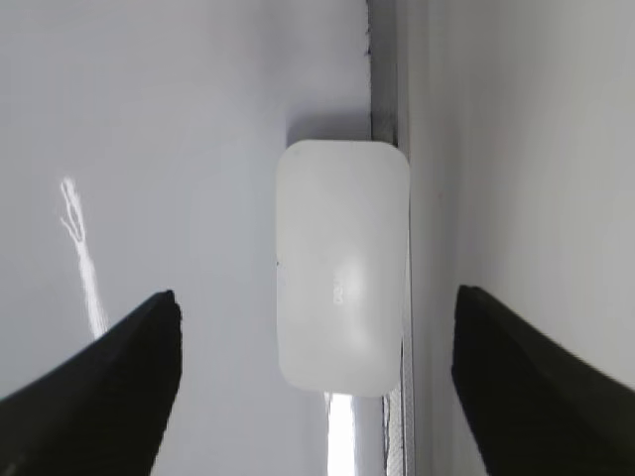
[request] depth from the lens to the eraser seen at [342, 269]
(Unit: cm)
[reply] 24.2 centimeters.
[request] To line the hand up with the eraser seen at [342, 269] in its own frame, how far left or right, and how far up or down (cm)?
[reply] Right by 1.6 centimeters and down by 4.9 centimeters.
